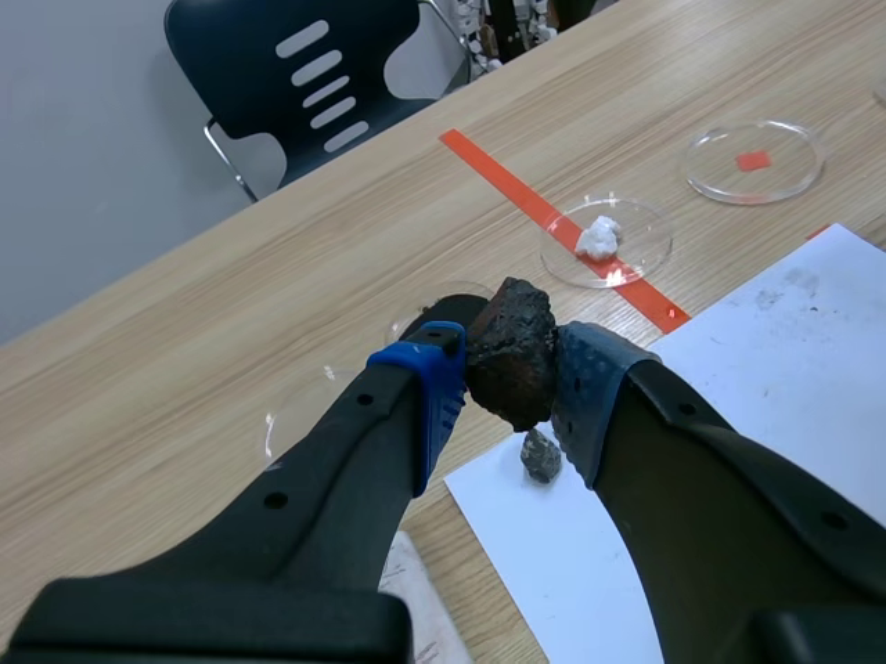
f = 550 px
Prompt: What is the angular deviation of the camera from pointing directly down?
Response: 42 degrees.

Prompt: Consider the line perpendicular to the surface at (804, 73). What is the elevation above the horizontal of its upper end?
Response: 90 degrees.

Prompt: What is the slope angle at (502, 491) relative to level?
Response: 1 degree.

